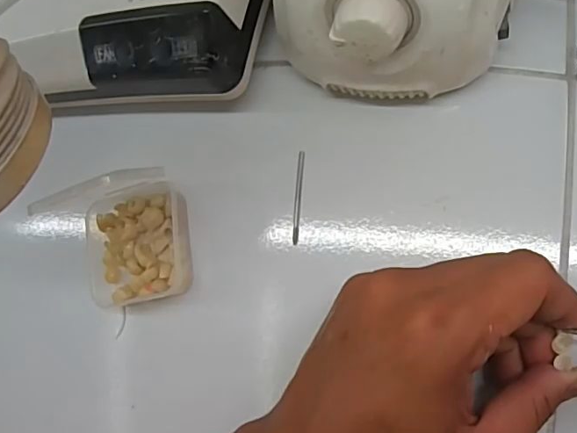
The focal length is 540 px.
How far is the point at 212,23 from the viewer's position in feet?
0.70

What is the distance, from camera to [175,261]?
0.26 m

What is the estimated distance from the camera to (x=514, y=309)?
162 mm

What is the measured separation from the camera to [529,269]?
17.2 cm

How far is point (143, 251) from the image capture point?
0.877ft

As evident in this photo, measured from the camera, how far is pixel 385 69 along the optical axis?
0.730ft

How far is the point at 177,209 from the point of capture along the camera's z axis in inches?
10.11

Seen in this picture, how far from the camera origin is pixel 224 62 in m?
0.23

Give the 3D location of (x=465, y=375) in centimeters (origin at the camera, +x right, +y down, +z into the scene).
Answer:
(5.5, 5.0, 15.9)

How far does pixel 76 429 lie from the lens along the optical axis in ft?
0.94

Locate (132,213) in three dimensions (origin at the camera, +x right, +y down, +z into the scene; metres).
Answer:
(-0.080, -0.003, 0.268)
